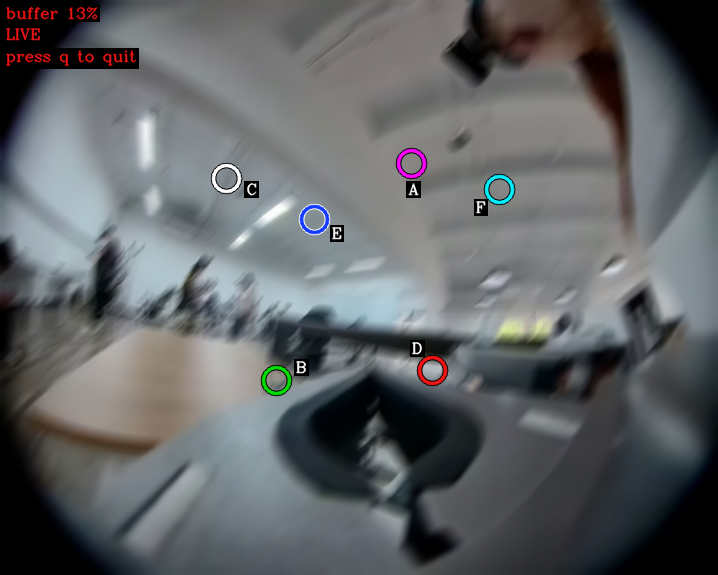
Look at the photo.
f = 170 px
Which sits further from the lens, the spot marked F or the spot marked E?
spot marked E

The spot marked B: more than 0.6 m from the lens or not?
No.

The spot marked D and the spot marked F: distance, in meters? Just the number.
4.31

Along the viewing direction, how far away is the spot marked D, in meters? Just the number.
3.97

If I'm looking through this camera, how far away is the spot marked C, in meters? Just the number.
2.37

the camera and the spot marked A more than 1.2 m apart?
Yes.

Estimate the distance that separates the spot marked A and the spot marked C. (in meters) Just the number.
3.34

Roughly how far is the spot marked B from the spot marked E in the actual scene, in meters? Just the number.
4.03

